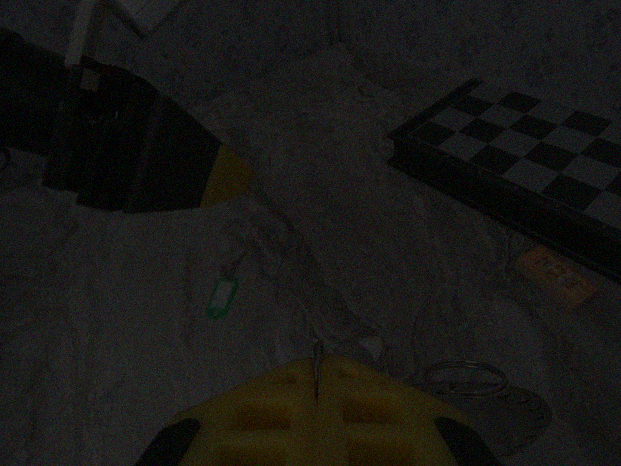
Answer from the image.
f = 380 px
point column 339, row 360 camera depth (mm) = 87
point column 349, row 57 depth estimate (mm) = 718
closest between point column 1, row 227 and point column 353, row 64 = point column 1, row 227
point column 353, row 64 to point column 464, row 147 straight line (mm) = 356
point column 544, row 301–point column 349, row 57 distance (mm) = 571
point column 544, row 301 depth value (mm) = 329
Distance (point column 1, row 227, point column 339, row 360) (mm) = 589
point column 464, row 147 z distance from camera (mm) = 424
